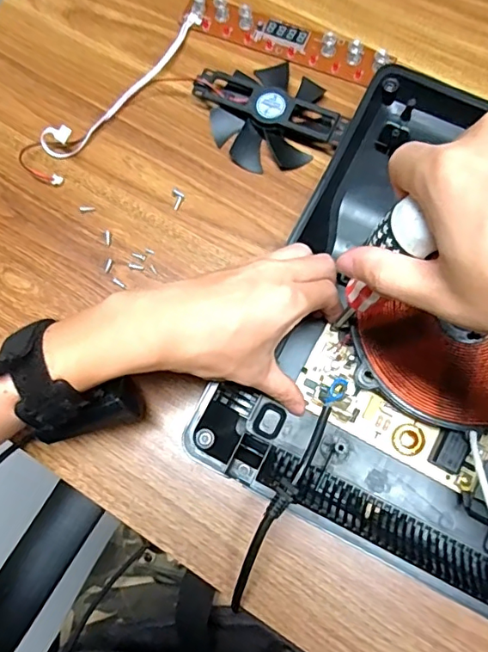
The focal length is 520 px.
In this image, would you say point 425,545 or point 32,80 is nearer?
point 425,545

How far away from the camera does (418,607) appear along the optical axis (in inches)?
14.40

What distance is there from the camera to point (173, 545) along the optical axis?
38.9 centimetres

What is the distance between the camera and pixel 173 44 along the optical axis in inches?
19.23

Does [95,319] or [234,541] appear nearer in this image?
[95,319]

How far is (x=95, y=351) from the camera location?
12.13 inches

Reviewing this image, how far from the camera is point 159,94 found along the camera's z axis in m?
0.482

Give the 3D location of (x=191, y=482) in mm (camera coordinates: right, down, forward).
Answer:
(-41, 120, 400)

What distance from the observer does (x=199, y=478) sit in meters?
0.400

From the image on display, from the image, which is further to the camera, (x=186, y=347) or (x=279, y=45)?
(x=279, y=45)

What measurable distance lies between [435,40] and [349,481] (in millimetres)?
413

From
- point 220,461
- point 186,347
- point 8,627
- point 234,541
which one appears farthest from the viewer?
point 8,627

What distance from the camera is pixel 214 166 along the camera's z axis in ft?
1.518

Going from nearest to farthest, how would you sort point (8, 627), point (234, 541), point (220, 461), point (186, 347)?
1. point (186, 347)
2. point (220, 461)
3. point (234, 541)
4. point (8, 627)

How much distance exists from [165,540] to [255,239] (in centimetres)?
25.1

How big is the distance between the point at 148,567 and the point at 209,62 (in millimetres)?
512

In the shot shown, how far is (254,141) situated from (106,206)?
0.144 meters

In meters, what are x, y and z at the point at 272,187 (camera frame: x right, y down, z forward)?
(0.025, -0.122, 0.455)

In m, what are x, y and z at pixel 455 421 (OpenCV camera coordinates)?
(0.144, 0.065, 0.351)

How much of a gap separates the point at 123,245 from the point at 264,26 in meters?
0.252

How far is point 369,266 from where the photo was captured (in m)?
0.223

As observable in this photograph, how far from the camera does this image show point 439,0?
19.66 inches

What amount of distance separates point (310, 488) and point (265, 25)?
16.53 inches
